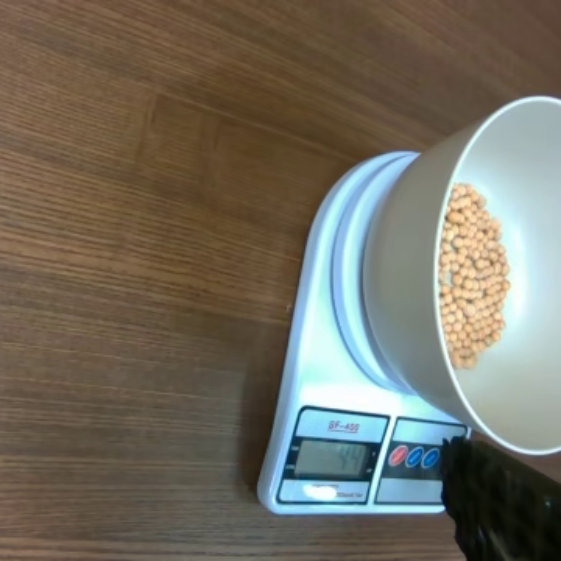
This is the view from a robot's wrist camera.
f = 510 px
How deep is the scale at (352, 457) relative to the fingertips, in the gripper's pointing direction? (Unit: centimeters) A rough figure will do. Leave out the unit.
14
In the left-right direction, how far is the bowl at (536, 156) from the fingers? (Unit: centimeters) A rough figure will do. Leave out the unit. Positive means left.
-17
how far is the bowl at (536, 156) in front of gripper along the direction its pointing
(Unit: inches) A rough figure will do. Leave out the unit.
8
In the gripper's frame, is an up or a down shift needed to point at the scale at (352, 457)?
down
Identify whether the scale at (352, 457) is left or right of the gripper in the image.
right
